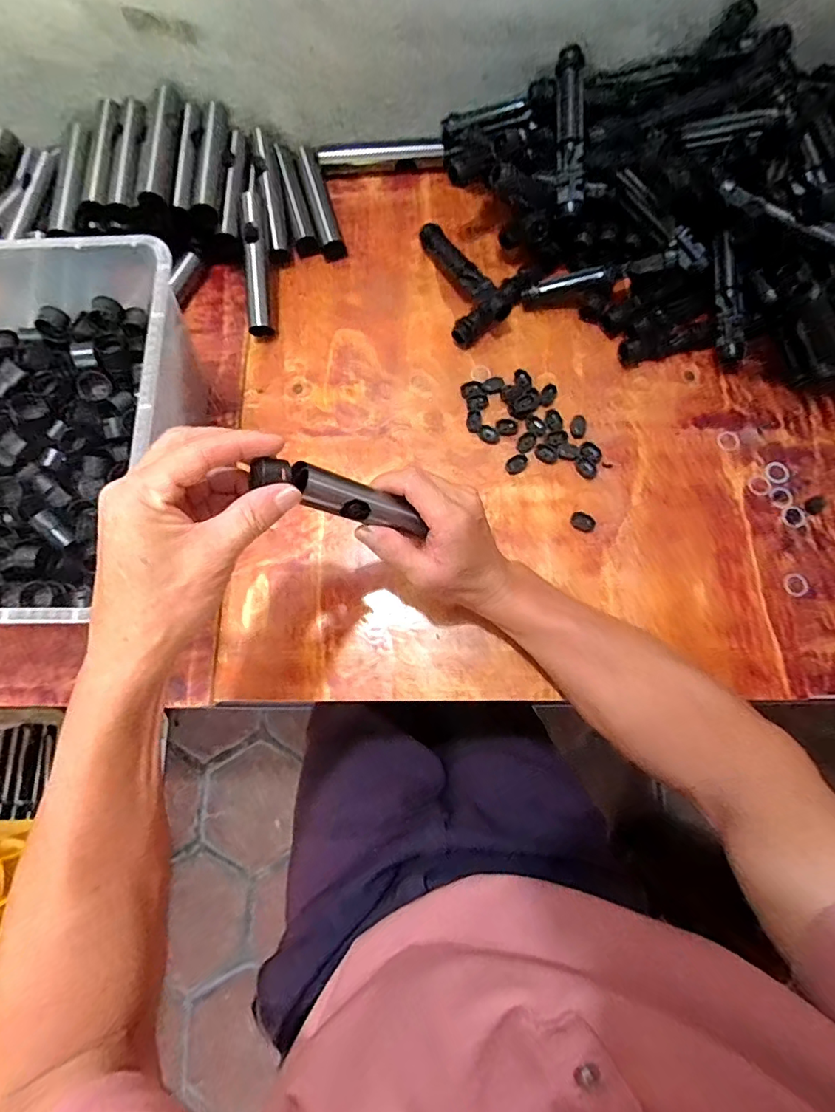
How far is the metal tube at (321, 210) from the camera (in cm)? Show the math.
Edge pixels: (300, 147), (336, 260)
Real span ≈ 13.2 cm
Span in pixels = √((336 − 300)² + (260 − 147)²) = 119 px
Focal length ≈ 510 px
Depth = focal length × real span / span in pixels = 510 × 13.2 / 119 = 56.6 cm
